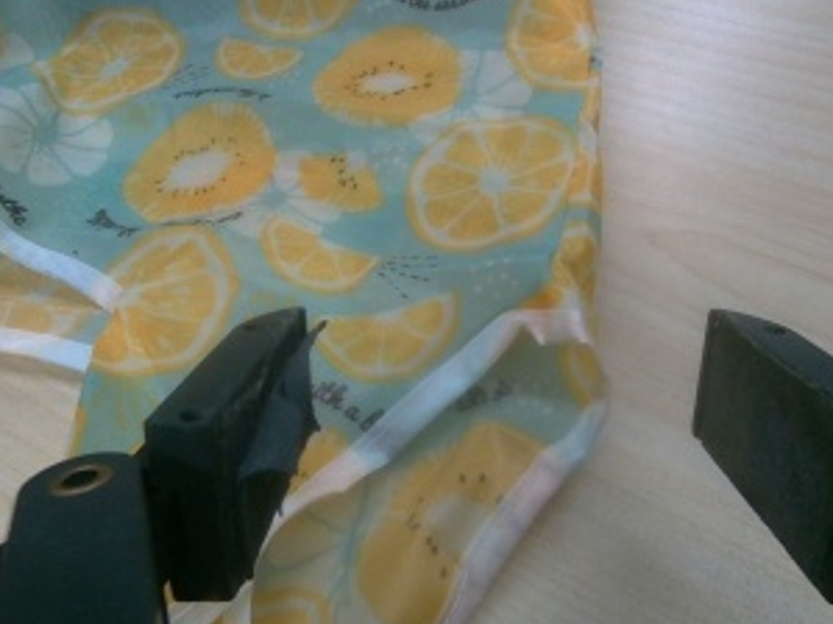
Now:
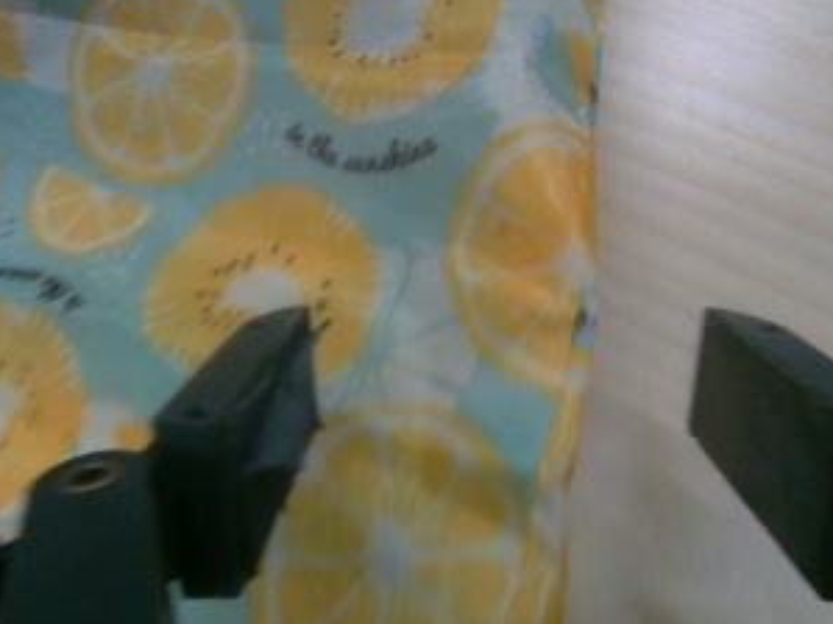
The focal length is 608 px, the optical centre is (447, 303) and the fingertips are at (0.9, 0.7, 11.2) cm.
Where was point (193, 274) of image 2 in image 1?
[341, 78]
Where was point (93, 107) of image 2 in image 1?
out of view
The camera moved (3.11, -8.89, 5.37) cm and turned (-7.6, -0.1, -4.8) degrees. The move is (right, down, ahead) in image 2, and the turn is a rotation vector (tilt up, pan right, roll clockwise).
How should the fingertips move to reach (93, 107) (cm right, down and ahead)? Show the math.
Same point in image 1: out of view, so can't triangulate
Depth by eye ≈ 16.4 cm
Right of the camera ≈ -9.7 cm
Down from the camera ≈ -5.3 cm
From the fingertips = (right, down, depth) − fingertips = (-9.7, -5.3, 16.4) − (0.9, 0.7, 11.2) = (-10.6, -6.0, 5.2) cm
Would closing now pinch that exact spot? no
